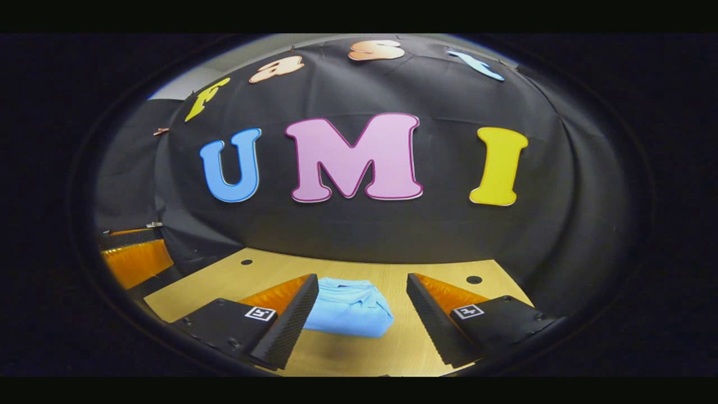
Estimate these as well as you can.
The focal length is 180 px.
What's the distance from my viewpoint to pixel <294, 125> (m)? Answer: Roughly 0.447 metres from the viewpoint.
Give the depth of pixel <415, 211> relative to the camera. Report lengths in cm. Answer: It's roughly 48.0 centimetres from the lens.
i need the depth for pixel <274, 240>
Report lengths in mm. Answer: 626 millimetres from the camera.
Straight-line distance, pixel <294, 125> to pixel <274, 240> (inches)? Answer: About 18.7 inches.
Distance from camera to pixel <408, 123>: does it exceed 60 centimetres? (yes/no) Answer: no
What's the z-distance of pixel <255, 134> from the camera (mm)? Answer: Its depth is about 477 millimetres.
